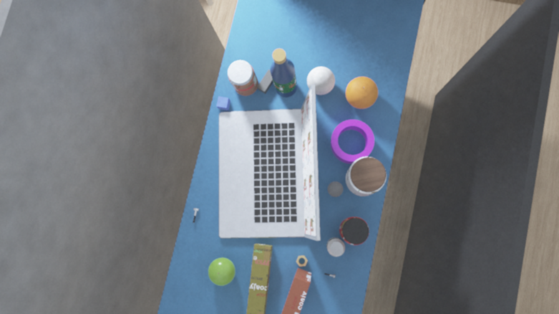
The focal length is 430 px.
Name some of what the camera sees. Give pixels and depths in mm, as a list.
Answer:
- bottle (335, 247): 1005 mm
- block (266, 82): 1159 mm
- jar (243, 78): 1083 mm

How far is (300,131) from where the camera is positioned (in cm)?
114.2

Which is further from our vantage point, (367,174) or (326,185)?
(326,185)

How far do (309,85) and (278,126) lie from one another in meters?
0.13

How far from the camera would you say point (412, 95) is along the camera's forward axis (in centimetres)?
203.4

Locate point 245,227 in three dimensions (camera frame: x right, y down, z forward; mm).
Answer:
(-89, 185, 1117)

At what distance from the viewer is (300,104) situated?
1.17m

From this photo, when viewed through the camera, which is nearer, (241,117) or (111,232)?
(241,117)

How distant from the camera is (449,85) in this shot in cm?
178.6

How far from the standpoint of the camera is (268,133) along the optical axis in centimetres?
114.8

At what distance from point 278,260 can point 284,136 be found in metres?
0.32

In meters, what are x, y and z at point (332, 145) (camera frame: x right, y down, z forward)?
(0.136, -0.029, 1.093)

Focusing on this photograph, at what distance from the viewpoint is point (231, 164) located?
1.15 meters

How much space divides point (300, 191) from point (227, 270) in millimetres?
271

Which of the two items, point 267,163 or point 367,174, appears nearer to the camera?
point 367,174

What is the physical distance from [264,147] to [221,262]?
315mm

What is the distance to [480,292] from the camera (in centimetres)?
103.0

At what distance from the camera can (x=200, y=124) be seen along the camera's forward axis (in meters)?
1.94
